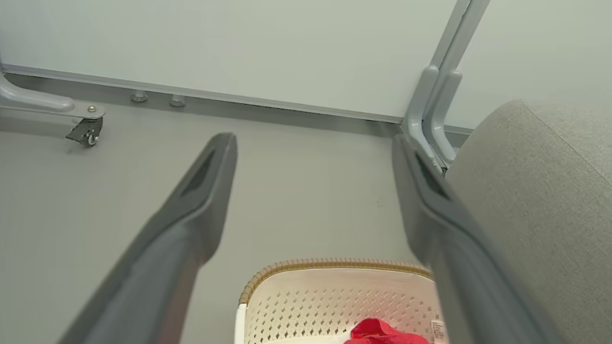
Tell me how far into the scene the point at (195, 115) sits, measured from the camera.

94cm

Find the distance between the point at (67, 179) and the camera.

70cm

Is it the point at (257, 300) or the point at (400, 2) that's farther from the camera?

the point at (400, 2)

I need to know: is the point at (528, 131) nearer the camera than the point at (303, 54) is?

yes

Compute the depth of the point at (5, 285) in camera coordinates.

54cm

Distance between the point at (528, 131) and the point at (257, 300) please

47cm

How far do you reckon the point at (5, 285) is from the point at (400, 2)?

86cm

